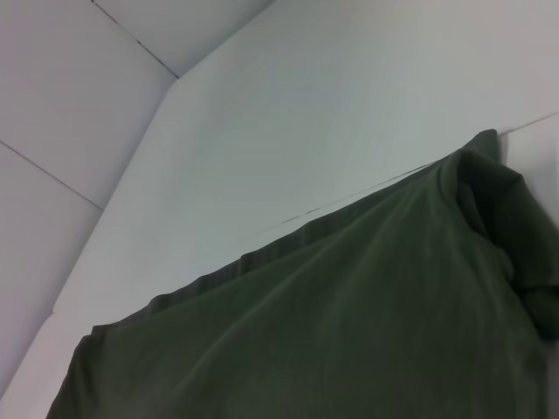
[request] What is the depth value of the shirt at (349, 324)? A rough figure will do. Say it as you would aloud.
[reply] thirty-six centimetres
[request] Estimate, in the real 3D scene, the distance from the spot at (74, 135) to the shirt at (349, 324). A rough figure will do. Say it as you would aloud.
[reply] eighty-four centimetres
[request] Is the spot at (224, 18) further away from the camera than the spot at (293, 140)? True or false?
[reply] true
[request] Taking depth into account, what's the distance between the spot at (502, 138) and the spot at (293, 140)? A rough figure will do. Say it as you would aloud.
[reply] twenty-seven centimetres
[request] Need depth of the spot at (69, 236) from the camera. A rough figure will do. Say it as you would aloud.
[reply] ninety-eight centimetres
